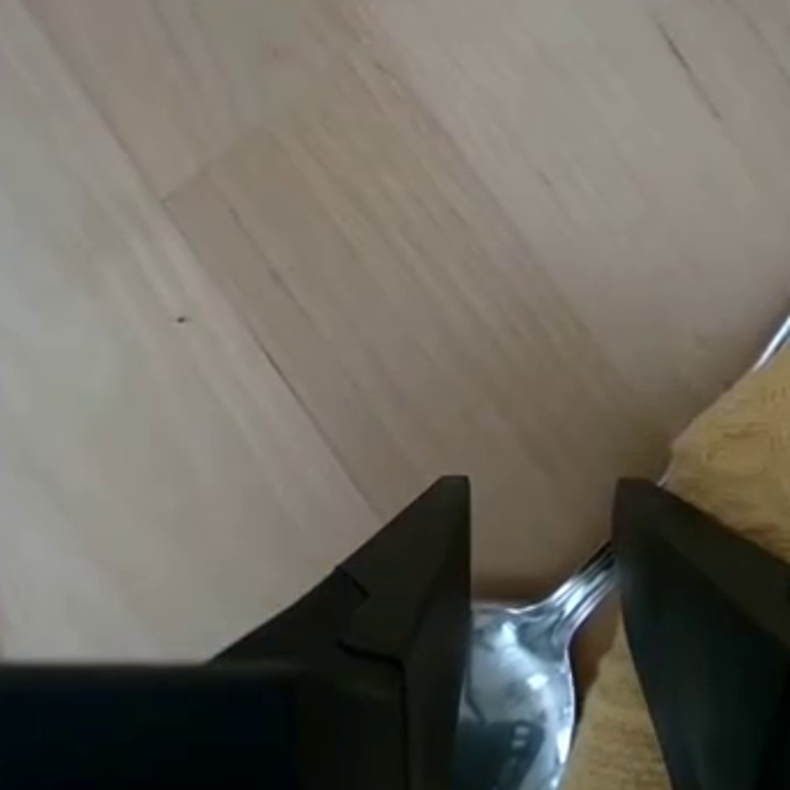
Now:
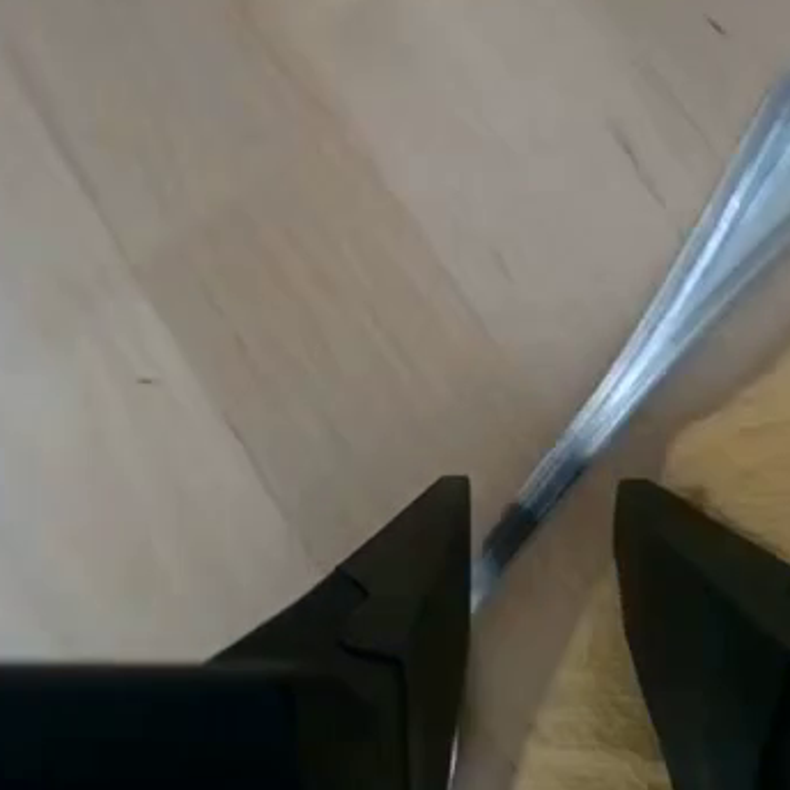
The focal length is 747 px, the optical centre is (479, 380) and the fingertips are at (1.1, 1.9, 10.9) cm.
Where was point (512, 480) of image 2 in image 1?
[574, 423]
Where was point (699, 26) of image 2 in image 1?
out of view
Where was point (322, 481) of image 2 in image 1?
[372, 418]
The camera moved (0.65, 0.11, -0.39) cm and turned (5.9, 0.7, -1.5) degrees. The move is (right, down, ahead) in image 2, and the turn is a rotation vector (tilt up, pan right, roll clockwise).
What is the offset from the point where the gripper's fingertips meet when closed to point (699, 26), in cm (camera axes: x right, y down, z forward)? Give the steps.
Match in image 1: out of view, so can't triangulate
Estimated depth ≈ 12.1 cm
Right of the camera = (x − centre x) × depth ÷ focal length = (699 − 479) × 12.1 ÷ 747 = 3.6 cm
Down from the camera = (y − centre y) × depth ÷ focal length = (26 − 380) × 12.1 ÷ 747 = -5.7 cm
Offset = (right, down, depth) − fingertips = (3.6, -5.7, 12.1) − (1.1, 1.9, 10.9) = (2.5, -7.6, 1.2) cm
Between the fingers? no
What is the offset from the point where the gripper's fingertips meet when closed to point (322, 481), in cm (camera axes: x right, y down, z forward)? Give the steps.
Match in image 1: (372, 418)
Lens distortion: small
Without the rotation = (372, 418) rotated by (-5.9, -0.7, 1.5) degrees = (360, 493)
Parallax in x = 360 − 322 = 38 px
Pixels from centre = 360 − 479 = -119 px
Depth = (focal length × move right − pixels from centre × move ahead) ÷ parallax = (747 × 0.65 − (-119) × (-0.39)) ÷ 38 = (485.55 − 46.41) ÷ 38 = 439.14 ÷ 38 = 11.6 cm
Right of the camera = (x − centre x) × depth ÷ focal length = (322 − 479) × 11.6 ÷ 747 = -2.4 cm
Down from the camera = (y − centre y) × depth ÷ focal length = (481 − 380) × 11.6 ÷ 747 = 1.6 cm
Offset = (right, down, depth) − fingertips = (-2.4, 1.6, 11.6) − (1.1, 1.9, 10.9) = (-3.5, -0.3, 0.7) cm
Between the fingers? maybe
